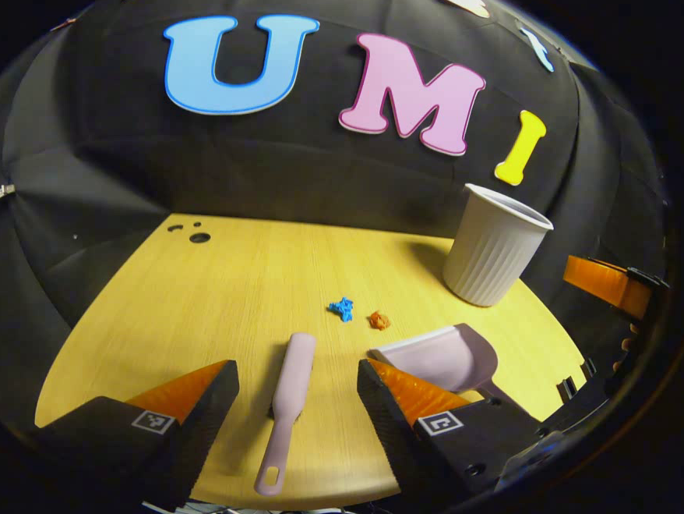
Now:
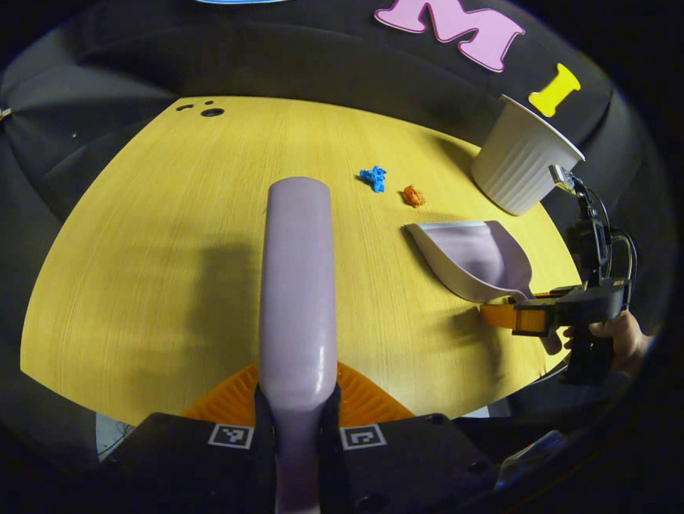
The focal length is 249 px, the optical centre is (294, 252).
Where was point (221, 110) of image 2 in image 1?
[208, 235]
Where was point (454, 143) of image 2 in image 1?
[426, 244]
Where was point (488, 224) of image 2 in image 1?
[457, 327]
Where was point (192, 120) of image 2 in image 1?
[181, 245]
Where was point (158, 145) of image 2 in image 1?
[151, 271]
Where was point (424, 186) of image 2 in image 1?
[392, 305]
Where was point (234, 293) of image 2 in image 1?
hidden
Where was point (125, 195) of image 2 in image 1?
[123, 321]
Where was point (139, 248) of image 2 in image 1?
[137, 373]
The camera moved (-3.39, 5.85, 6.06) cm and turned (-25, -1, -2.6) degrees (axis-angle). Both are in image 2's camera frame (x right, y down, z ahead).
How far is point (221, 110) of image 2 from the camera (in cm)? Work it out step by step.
Match in image 1: (208, 235)
Lens distortion: too large to triangulate
Depth by eye ≈ 46.4 cm
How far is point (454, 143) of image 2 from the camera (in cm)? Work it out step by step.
Match in image 1: (426, 244)
Lens distortion: too large to triangulate
Depth by eye ≈ 53.5 cm
